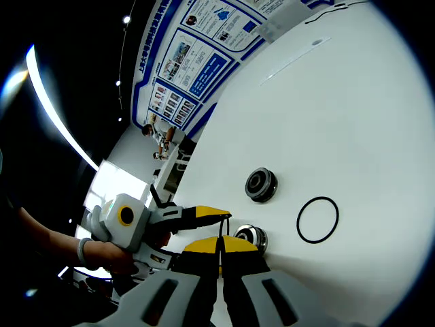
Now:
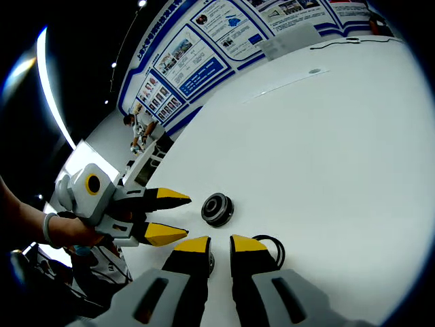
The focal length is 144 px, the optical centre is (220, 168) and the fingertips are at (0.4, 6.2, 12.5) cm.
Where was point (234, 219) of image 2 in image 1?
[279, 192]
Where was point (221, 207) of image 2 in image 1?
[265, 181]
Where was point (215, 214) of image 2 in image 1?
[260, 189]
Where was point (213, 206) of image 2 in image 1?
[257, 182]
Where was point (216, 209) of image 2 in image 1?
[260, 184]
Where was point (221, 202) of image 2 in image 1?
[265, 176]
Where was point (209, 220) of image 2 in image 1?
[253, 196]
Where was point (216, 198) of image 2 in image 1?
[259, 173]
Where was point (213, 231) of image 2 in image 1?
[260, 209]
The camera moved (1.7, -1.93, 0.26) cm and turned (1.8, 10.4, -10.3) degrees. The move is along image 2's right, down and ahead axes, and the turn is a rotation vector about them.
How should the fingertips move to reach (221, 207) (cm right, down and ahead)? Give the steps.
In image 1: (265, 181)
Lens distortion: small
Without the rotation = (265, 181) rotated by (-1.8, -10.4, 10.3) degrees = (235, 190)
Parallax in y = 190 - 207 = -17 px
Pixels from centre = 190 - 168 = 22 px
Depth = (focal length · move down - pixels from centre · move ahead) / parallax = (144 · (-1.93) - 22 · 0.26) / (-17) = (-277.92 - 5.72) / (-17) = -283.64 / (-17) = 16.7 cm
Right of the camera ≈ 0.2 cm
Down from the camera ≈ 4.7 cm
Offset = (right, down, depth) - fingertips = (0.2, 4.7, 16.7) - (0.4, 6.2, 12.5) = (-0.2, -1.5, 4.2) cm
Between the fingers? no
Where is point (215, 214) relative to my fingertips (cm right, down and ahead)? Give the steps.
In image 1: (260, 189)
Lens distortion: small
Without the rotation = (260, 189) rotated by (-1.8, -10.4, 10.3) degrees = (229, 197)
Parallax in y = 197 - 214 = -17 px
Pixels from centre = 197 - 168 = 29 px
Depth = (focal length · move down - pixels from centre · move ahead) / parallax = (144 · (-1.93) - 29 · 0.26) / (-17) = (-277.92 - 7.54) / (-17) = -285.46 / (-17) = 16.8 cm
Right of the camera ≈ -0.5 cm
Down from the camera ≈ 5.5 cm
Offset = (right, down, depth) - fingertips = (-0.5, 5.5, 16.8) - (0.4, 6.2, 12.5) = (-0.9, -0.7, 4.3) cm
Between the fingers? no
